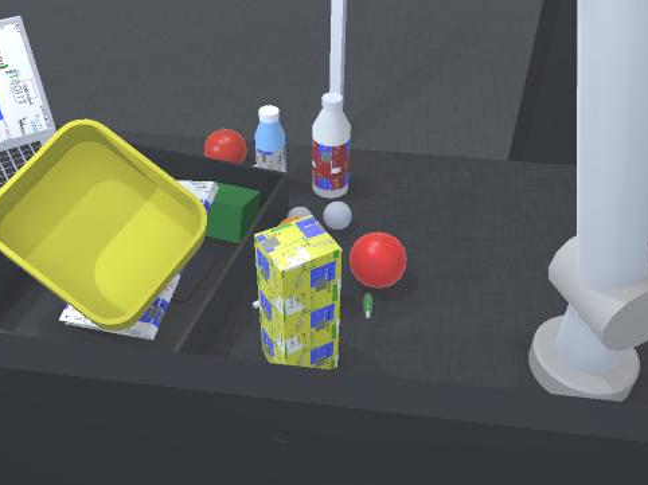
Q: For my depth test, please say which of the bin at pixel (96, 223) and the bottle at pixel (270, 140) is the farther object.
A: bottle
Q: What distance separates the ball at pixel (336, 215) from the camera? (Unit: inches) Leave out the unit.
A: 40.0
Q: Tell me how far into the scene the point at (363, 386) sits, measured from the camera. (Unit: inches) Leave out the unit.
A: 12.5
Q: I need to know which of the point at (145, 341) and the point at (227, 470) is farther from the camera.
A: point at (145, 341)
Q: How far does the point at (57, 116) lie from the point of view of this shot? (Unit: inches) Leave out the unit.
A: 107.7
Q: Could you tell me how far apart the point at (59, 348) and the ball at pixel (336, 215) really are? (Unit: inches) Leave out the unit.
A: 27.8
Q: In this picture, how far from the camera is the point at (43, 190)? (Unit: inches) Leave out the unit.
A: 33.1
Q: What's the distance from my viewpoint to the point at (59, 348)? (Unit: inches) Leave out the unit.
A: 13.1
